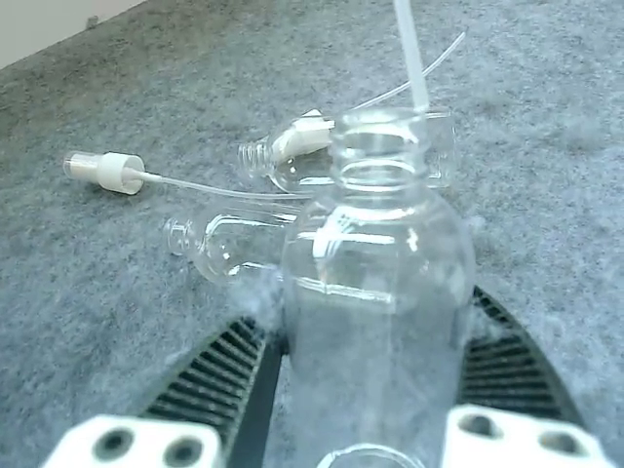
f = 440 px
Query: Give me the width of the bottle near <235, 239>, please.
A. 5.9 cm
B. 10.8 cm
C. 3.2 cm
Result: A
